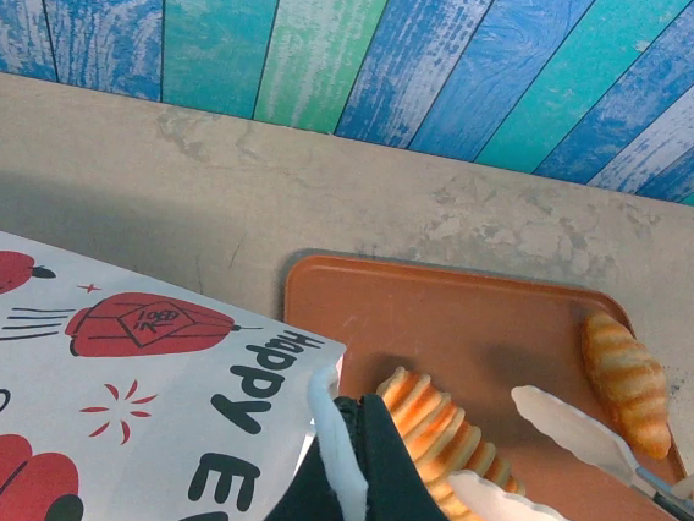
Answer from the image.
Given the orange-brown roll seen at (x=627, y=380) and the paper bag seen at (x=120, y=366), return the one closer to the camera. the paper bag
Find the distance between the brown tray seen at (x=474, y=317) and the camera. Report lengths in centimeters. 45.9 centimeters
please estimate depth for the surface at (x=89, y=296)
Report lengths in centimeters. 19.2 centimeters
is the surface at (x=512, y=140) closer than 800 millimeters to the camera yes
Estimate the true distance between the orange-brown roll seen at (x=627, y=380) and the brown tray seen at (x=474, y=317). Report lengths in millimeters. 149 millimeters
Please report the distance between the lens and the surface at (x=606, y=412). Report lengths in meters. 0.451 meters
